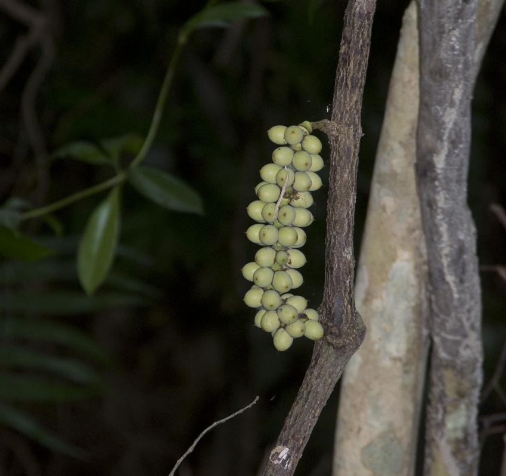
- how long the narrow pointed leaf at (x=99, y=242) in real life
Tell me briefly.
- Roughly 71 millimetres at its longest.
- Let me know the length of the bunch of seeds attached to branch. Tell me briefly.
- Around 103 millimetres long.
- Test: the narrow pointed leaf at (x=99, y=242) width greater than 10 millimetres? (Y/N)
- Y
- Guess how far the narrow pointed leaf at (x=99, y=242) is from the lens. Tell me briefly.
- 659 millimetres, roughly.
